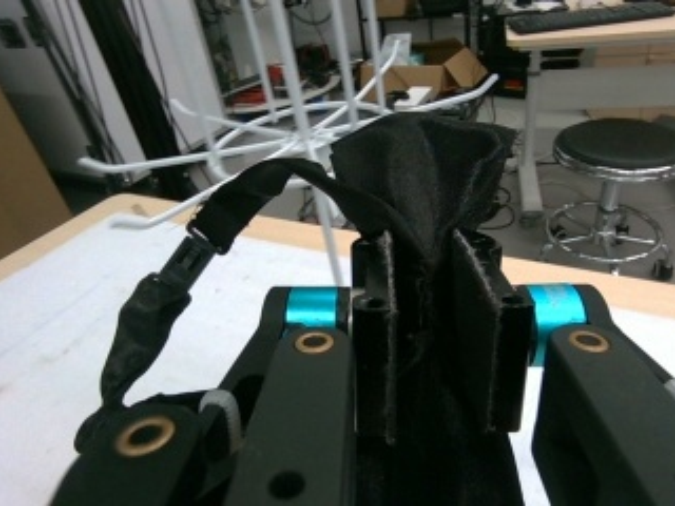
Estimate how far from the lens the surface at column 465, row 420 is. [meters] Maybe 0.084 m.
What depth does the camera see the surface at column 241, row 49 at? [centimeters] It's about 286.3 cm away.
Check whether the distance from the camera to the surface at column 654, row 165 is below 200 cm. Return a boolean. true
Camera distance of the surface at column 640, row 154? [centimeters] 101.6 cm.
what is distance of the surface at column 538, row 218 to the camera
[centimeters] Depth: 159.9 cm.
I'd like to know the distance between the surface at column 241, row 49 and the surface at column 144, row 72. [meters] Close to 1.752 m.
